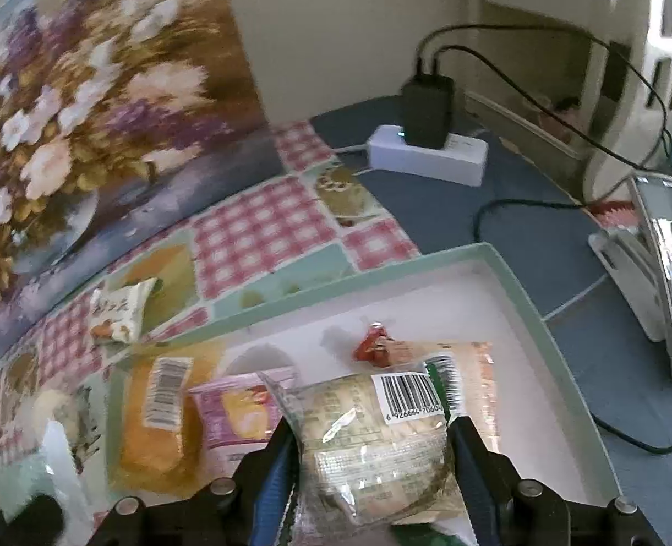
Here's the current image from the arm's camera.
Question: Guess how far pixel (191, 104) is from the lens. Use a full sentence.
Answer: In this image, the depth of pixel (191, 104) is roughly 11.4 inches.

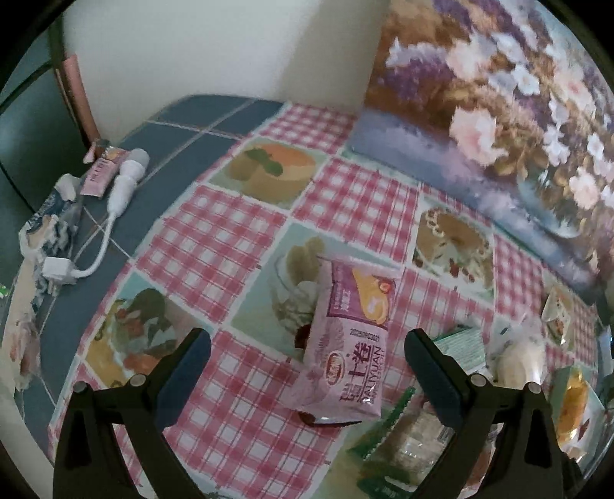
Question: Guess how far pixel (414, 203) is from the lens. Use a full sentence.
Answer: In this image, the depth of pixel (414, 203) is roughly 10.1 inches.

